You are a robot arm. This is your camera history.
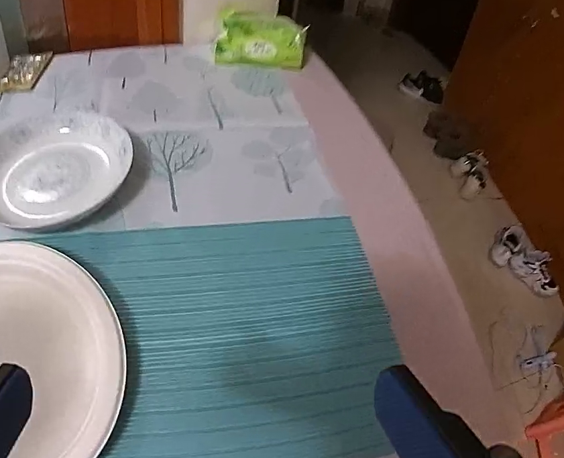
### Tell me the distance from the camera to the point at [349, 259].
approximately 376 mm

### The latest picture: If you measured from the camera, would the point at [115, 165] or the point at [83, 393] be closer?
the point at [83, 393]

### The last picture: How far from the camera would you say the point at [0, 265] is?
approximately 286 mm

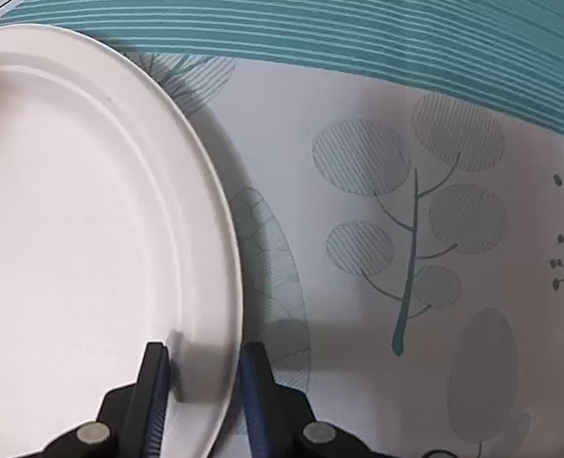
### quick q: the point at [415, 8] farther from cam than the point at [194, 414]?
yes

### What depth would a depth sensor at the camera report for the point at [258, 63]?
approximately 148 mm

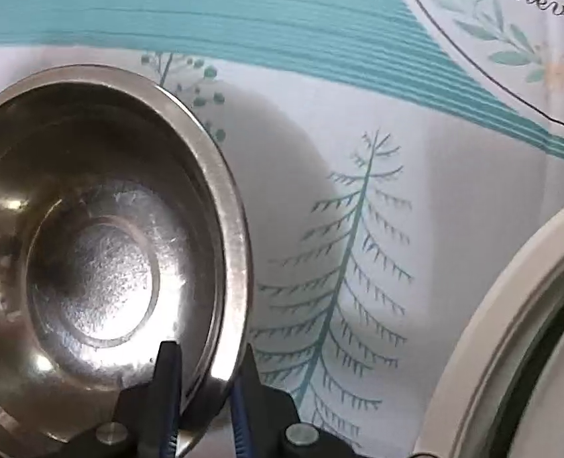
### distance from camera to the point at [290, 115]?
approximately 170 mm

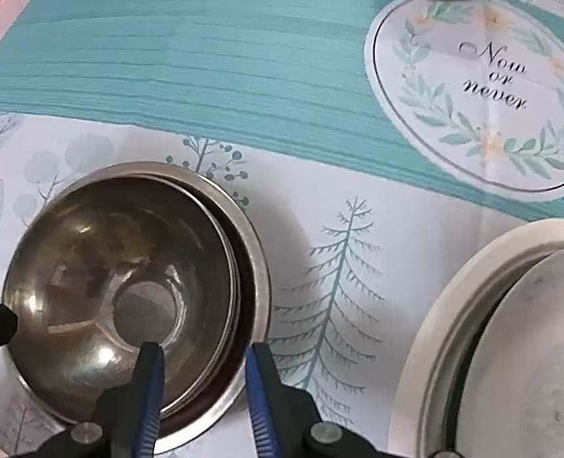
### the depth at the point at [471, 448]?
approximately 185 mm

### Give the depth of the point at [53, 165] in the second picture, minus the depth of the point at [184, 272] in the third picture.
-22 mm

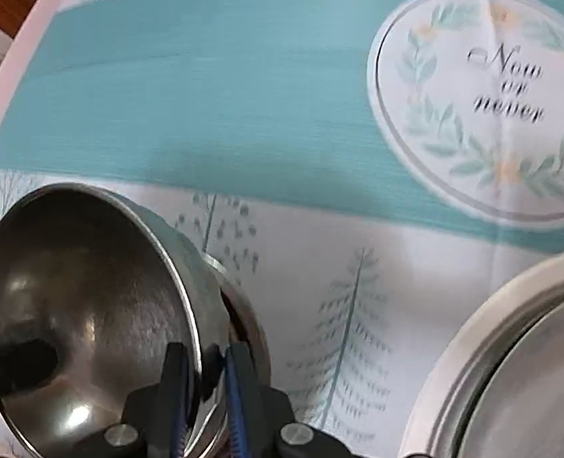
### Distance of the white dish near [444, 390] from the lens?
approximately 186 mm

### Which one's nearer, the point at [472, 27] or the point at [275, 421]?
the point at [275, 421]

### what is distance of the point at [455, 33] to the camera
approximately 261 mm

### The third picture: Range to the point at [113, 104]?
approximately 134 mm

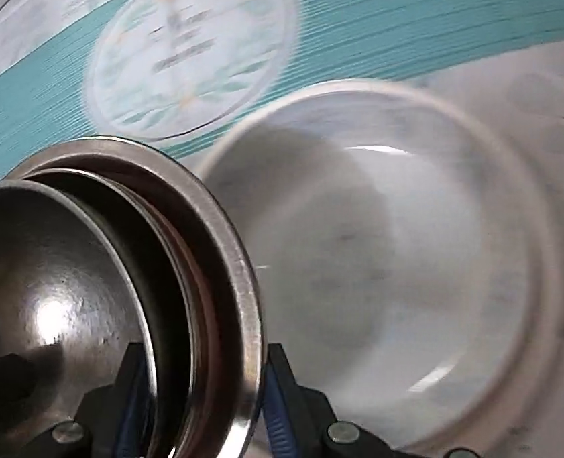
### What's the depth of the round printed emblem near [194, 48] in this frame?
approximately 292 mm

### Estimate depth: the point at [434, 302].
approximately 200 mm

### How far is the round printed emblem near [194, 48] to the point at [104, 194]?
approximately 221 mm

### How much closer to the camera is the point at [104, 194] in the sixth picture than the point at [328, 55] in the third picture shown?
59 mm

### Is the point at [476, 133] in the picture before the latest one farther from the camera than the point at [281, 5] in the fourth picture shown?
no

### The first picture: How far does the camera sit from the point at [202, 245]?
approximately 356 mm

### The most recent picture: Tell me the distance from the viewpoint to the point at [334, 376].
approximately 204 mm

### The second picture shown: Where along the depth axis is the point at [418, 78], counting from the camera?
approximately 152 mm

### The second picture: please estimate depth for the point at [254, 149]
approximately 143 mm

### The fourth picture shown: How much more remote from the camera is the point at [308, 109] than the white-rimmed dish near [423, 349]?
approximately 74 mm

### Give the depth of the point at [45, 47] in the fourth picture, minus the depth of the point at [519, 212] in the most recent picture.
131 mm

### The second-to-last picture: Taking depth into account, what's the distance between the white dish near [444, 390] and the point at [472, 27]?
approximately 248 mm

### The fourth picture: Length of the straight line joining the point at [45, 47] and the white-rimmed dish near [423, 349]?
approximately 409 mm

